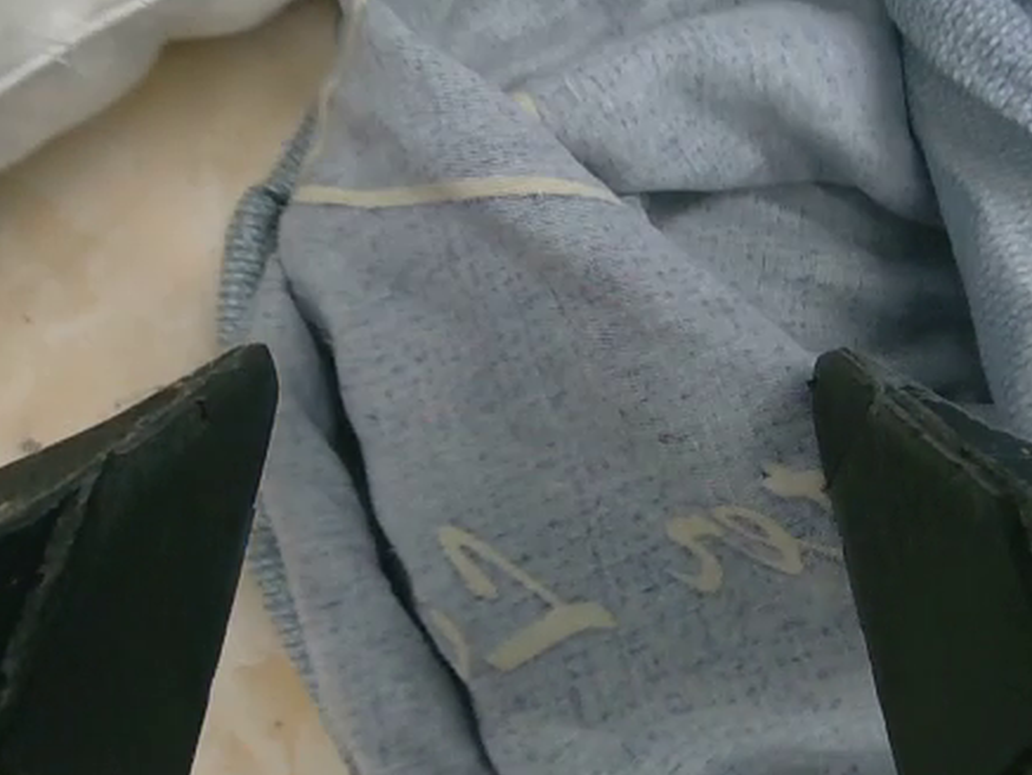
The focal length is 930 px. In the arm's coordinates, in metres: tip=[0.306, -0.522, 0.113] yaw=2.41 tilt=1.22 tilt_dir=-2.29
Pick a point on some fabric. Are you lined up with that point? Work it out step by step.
Fabric: at (650, 74)
Spot straight below the gripper: (546, 386)
Gap right in the picture ≈ 0.021 m
Gap up in the picture ≈ 0.070 m
Picture right, in the arm's axes = (cos(yaw), sin(yaw)) = (cos(2.41), sin(2.41)) = (-0.744, 0.668)
Picture up, in the arm's axes = (-sin(yaw), cos(yaw)) = (-0.668, -0.744)
Move = gap right · picture right + gap up · picture up = 0.021 · (-0.744, 0.668) + 0.070 · (-0.668, -0.744) = (-0.062, -0.038) m
New position = tip + move = (0.306, -0.522) + (-0.062, -0.038) = (0.244, -0.560) m
Length of the move = √((-0.062)² + (-0.038)²) = 0.073 m
Lined up (within 0.02 m)? 0.073 ≥ 0.02, so no
